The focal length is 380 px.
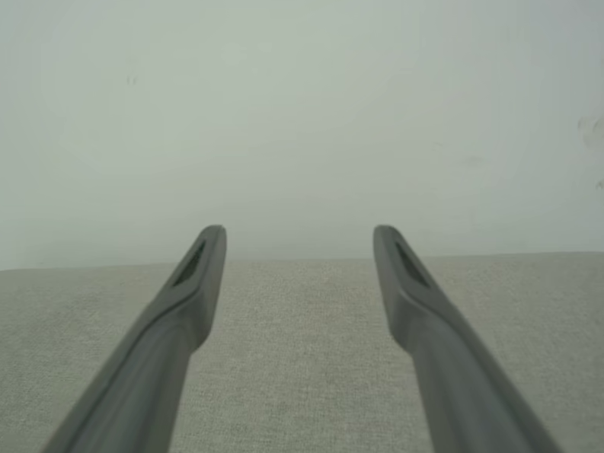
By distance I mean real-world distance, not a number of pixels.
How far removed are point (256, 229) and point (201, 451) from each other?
1.534 ft

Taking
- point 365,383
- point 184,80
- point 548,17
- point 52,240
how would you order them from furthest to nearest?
point 52,240
point 184,80
point 548,17
point 365,383

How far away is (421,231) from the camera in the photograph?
2.141 feet

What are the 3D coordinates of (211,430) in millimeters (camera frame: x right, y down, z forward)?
(-65, 147, 268)

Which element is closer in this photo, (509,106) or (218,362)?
(218,362)

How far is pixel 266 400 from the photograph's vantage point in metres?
0.28

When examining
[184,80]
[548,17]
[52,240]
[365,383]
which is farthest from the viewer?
[52,240]

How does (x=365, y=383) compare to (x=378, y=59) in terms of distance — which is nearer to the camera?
(x=365, y=383)

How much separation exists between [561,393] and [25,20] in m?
0.86

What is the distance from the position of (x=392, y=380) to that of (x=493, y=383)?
0.811 ft

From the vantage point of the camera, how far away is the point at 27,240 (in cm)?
79.2

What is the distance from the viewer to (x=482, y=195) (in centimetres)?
61.3

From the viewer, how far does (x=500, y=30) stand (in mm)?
511

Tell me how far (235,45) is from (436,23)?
0.975 ft

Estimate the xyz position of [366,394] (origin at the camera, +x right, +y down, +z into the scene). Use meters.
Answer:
(0.048, 0.126, 0.281)

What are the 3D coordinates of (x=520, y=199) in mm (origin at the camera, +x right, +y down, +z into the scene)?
(357, -44, 608)

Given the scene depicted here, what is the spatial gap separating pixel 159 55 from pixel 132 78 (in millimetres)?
65

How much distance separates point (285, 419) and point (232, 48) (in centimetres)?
52.1

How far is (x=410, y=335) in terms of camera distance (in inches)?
3.22

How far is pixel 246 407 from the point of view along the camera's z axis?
0.28 metres

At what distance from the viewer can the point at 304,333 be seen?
0.35 metres

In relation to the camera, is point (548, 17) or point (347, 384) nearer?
point (347, 384)

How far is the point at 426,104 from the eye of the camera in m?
0.56
